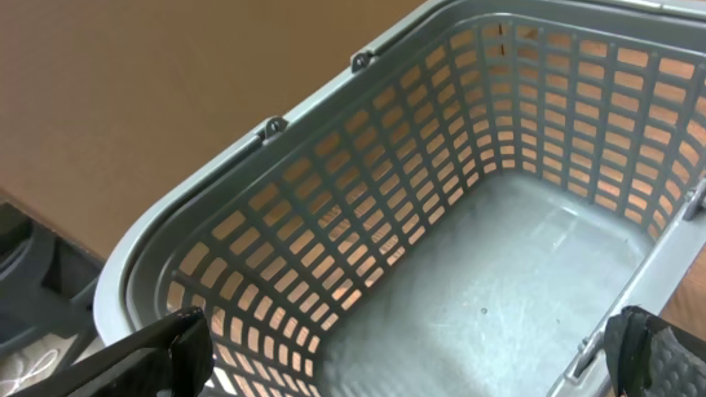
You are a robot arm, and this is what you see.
Along the tool axis, the grey basket seen at x=519, y=245 sits beyond the tool tip by 13.6 inches.
In the left-right direction, the grey basket seen at x=519, y=245 is displaced from the claw by 4.9 inches to the right.
